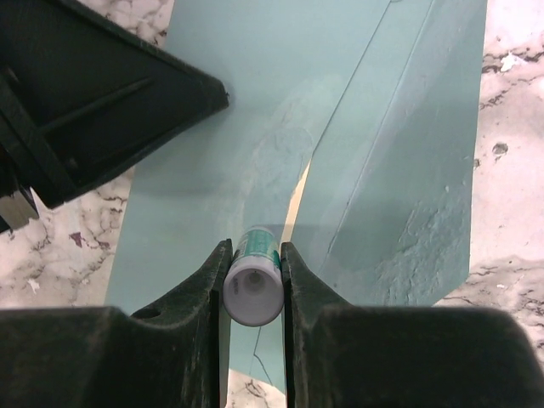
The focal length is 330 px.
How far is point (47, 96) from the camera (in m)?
0.109
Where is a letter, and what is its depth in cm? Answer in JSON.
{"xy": [295, 205], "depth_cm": 16.8}
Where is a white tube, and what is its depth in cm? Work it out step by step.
Pixel: (252, 293)
Edge pixels: (225, 277), (281, 277)
Size in pixels = 281 - 225 = 56 px
True size ≈ 1.8 cm
Distance from the camera = focal length × true size / size in pixels = 330 × 1.8 / 56 = 10.6 cm
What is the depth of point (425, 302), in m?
0.173
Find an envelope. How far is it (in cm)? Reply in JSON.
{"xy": [222, 137], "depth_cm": 16.5}
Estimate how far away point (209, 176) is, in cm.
17.0
